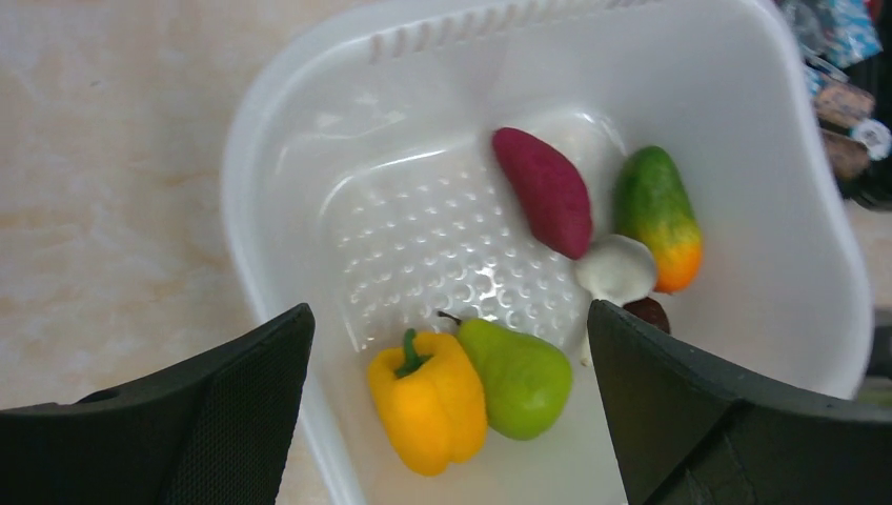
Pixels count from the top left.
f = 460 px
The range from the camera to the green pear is 300 millimeters.
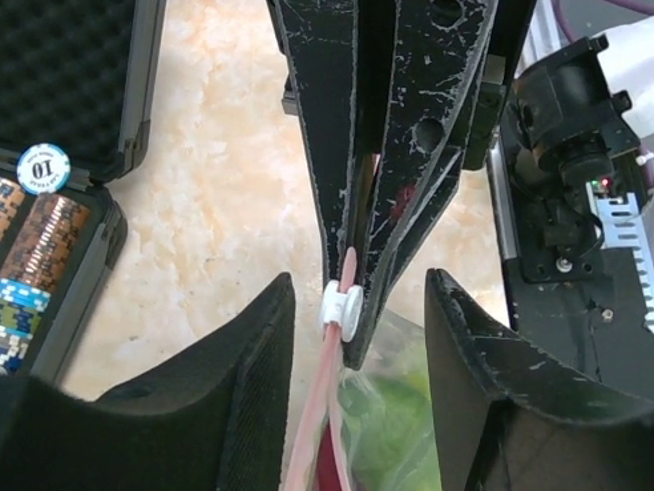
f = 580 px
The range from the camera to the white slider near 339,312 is 167 millimeters.
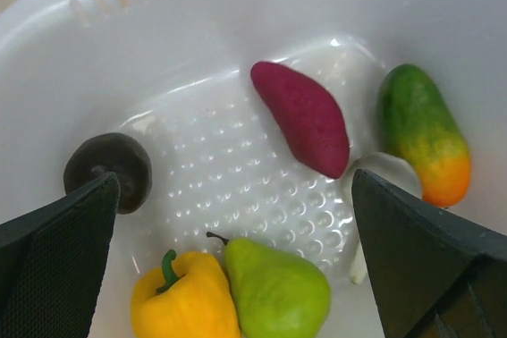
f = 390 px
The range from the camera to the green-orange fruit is 298 millimeters.
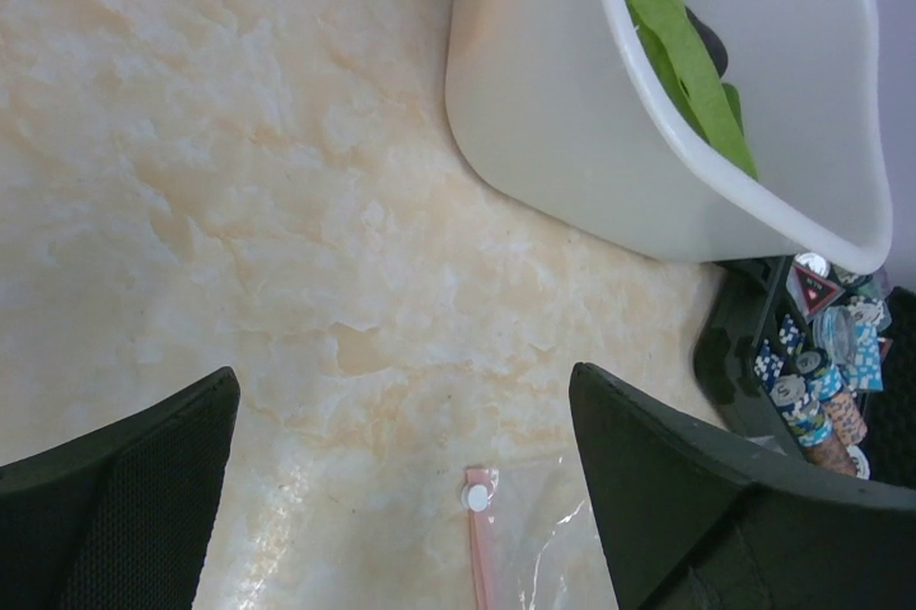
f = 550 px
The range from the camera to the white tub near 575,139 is 283 millimeters.
